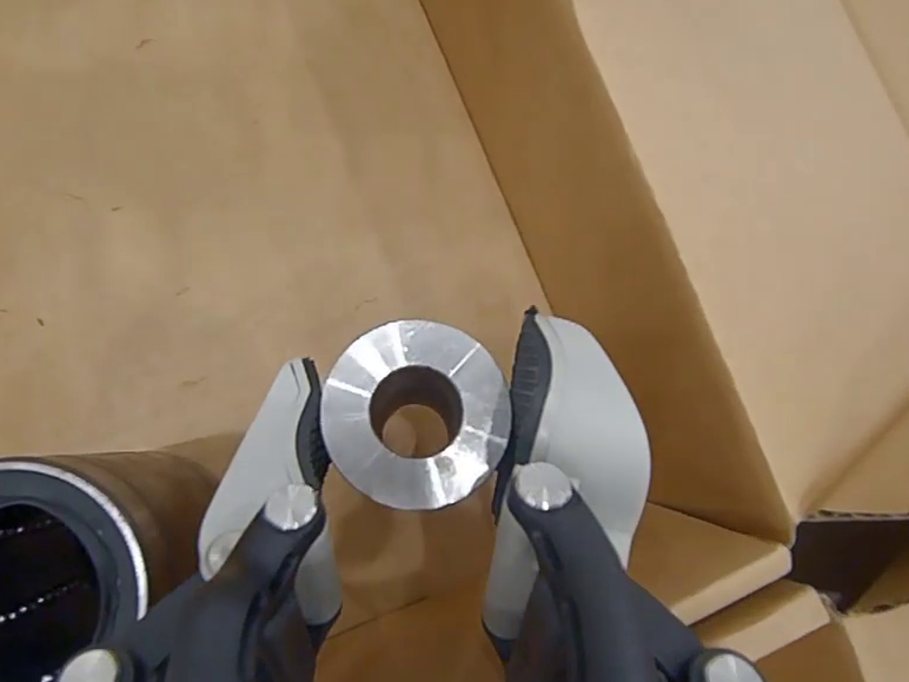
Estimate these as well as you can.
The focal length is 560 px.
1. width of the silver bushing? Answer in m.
Close to 0.037 metres.
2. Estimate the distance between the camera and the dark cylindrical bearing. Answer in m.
That's 0.110 metres.
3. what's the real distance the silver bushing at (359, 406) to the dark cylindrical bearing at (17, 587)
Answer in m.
About 0.077 metres.
